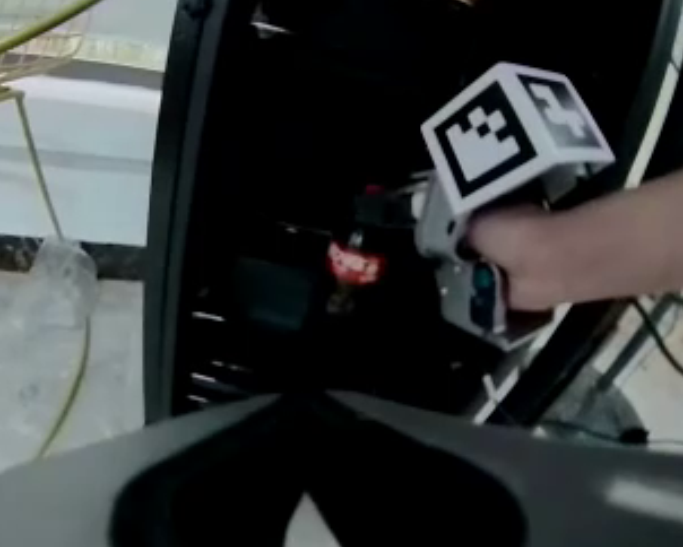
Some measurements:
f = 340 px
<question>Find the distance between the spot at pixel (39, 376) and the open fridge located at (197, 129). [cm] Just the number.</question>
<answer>51.6</answer>
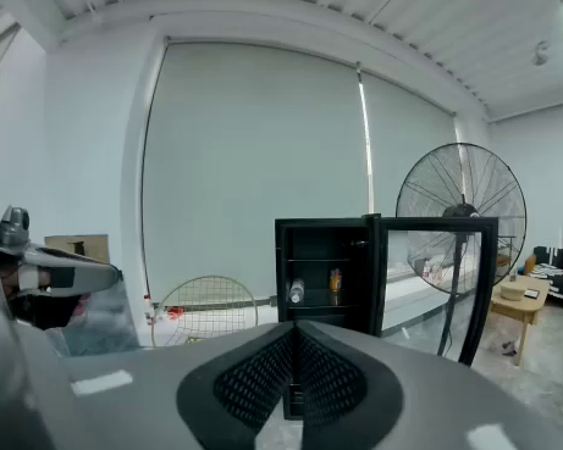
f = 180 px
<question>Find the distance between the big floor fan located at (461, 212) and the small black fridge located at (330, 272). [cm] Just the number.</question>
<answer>76.1</answer>
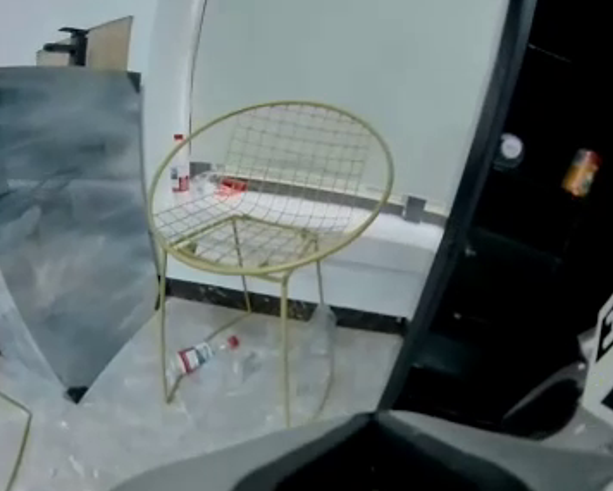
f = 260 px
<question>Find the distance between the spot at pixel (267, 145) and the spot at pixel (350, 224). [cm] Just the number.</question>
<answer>41.0</answer>
